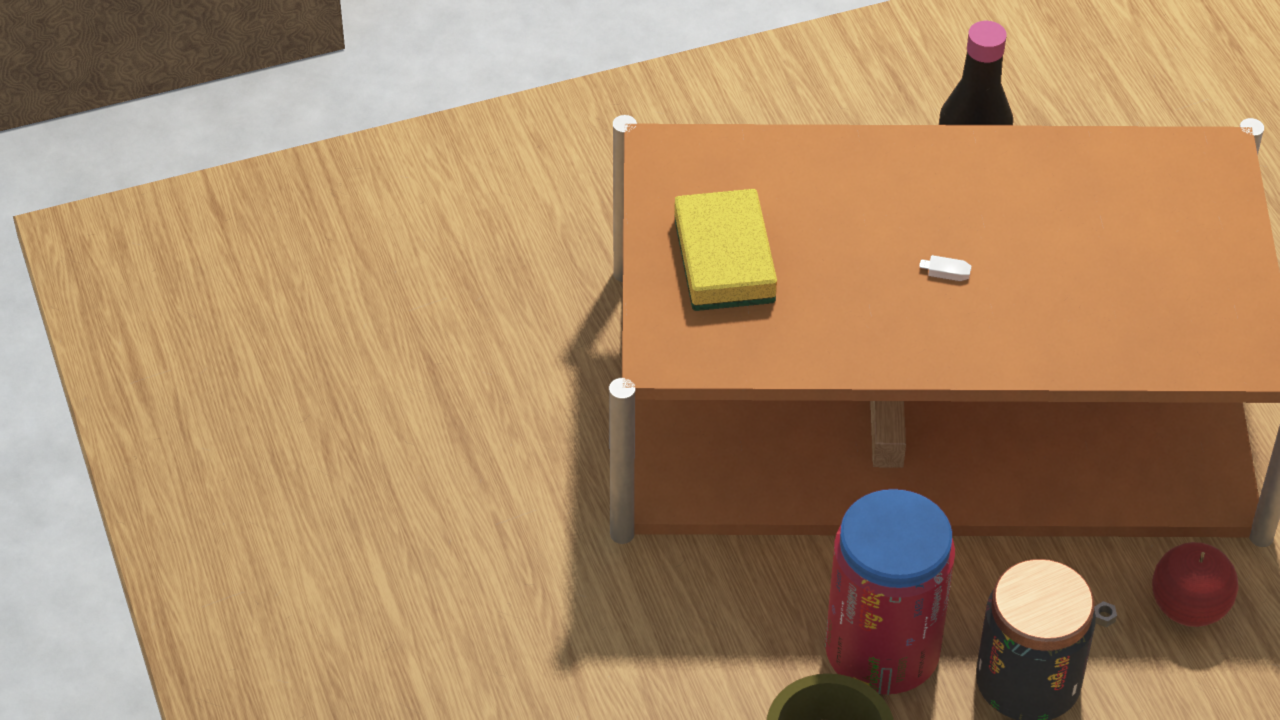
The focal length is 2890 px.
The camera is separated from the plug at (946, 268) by 2.18 metres.
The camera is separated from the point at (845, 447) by 2.29 metres.
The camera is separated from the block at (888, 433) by 2.26 metres.
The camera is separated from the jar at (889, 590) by 2.05 metres.
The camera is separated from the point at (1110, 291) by 2.18 metres.
